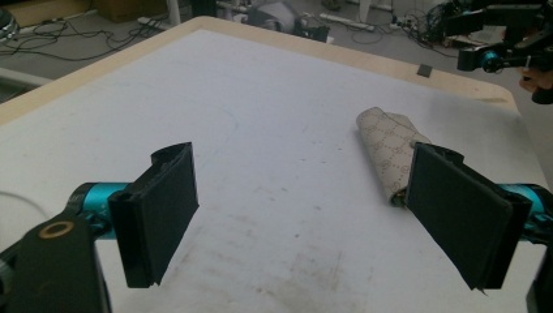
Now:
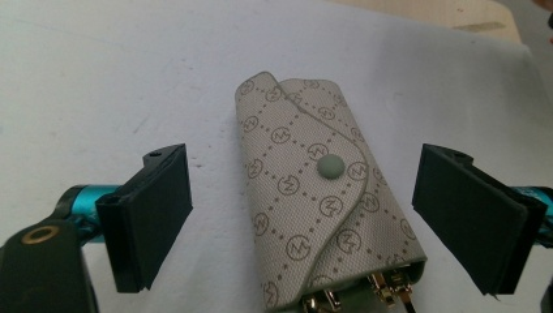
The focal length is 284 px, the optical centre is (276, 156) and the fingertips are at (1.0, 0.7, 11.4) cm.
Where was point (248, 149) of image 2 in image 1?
[373, 138]
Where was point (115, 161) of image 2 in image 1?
[297, 142]
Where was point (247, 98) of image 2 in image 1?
[367, 118]
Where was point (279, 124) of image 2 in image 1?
[388, 128]
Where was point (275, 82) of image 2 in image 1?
[382, 112]
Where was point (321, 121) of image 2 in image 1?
[409, 128]
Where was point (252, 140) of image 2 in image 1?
[374, 135]
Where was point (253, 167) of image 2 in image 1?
[377, 144]
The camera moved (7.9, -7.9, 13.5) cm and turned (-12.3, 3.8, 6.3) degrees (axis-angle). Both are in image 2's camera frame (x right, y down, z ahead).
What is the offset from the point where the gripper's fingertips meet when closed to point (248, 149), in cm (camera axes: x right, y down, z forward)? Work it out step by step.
In image 1: (373, 138)
Lens distortion: small
Without the rotation = (373, 138) rotated by (12.3, -3.8, -6.3) degrees = (350, 66)
Disparity in x = 350 - 248 = 102 px
Pixels from centre = 350 - 276 = 74 px
Depth = (focal length · move right - pixels from centre · move ahead) / disparity = (284 · 7.9 - 74 · 13.5) / 102 = (2243.6 - 999) / 102 = 1244.6 / 102 = 12.2 cm
Right of the camera = (x - centre x) · depth / focal length = (248 - 276) · 12.2 / 284 = -1.2 cm
Down from the camera = (y - centre y) · depth / focal length = (149 - 156) · 12.2 / 284 = -0.3 cm
From the fingertips = (right, down, depth) - fingertips = (-1.2, -0.3, 12.2) - (1.0, 0.7, 11.4) = (-2.2, -1.0, 0.8) cm
Would closing now pinch that exact spot? maybe
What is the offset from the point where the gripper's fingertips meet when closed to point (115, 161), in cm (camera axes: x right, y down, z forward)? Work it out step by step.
In image 1: (297, 142)
Lens distortion: small
Without the rotation = (297, 142) rotated by (12.3, -3.8, -6.3) degrees = (273, 78)
Disparity in x = 273 - 115 = 158 px
Pixels from centre = 273 - 276 = -3 px
Depth = (focal length · move right - pixels from centre · move ahead) / disparity = (284 · 7.9 - (-3) · 13.5) / 158 = (2243.6 - (-40.5)) / 158 = 2284.1 / 158 = 14.5 cm
Right of the camera = (x - centre x) · depth / focal length = (115 - 276) · 14.5 / 284 = -8.2 cm
Down from the camera = (y - centre y) · depth / focal length = (161 - 156) · 14.5 / 284 = 0.3 cm
From the fingertips = (right, down, depth) - fingertips = (-8.2, 0.3, 14.5) - (1.0, 0.7, 11.4) = (-9.2, -0.4, 3.1) cm
Would closing now pinch that exact spot? no
